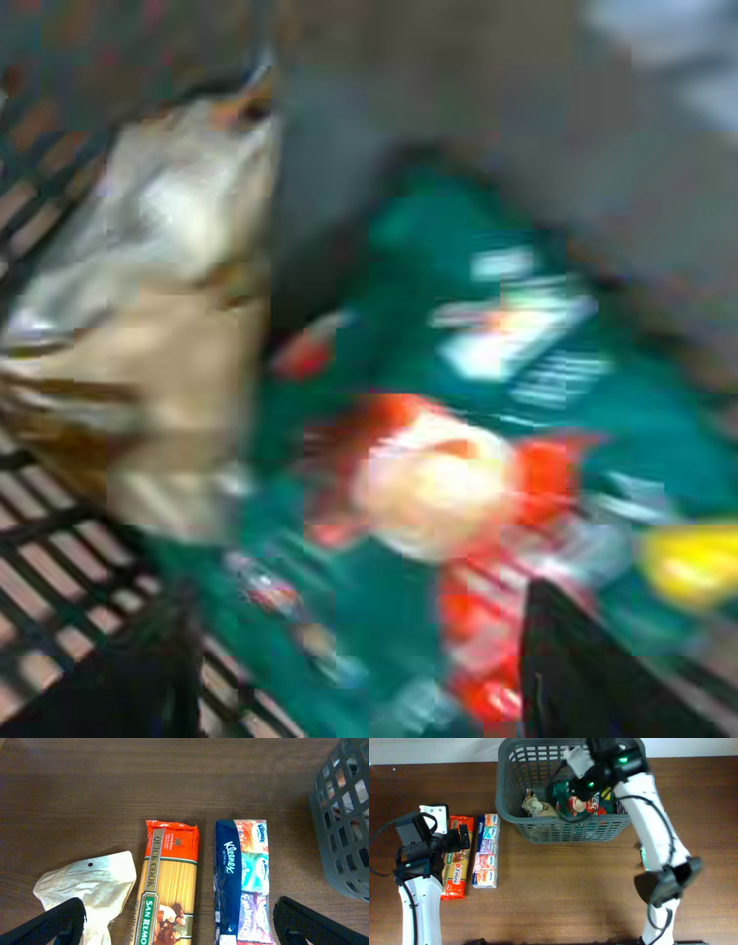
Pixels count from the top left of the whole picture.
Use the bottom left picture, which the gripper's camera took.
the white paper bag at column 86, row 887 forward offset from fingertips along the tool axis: 6 inches.
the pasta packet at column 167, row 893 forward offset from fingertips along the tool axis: 5 inches.
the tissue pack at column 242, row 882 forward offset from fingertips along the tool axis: 4 inches.
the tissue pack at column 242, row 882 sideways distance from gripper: Right: 3 inches.
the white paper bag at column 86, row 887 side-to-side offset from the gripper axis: Left: 6 inches.
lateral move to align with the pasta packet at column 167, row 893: Left: 1 inch.
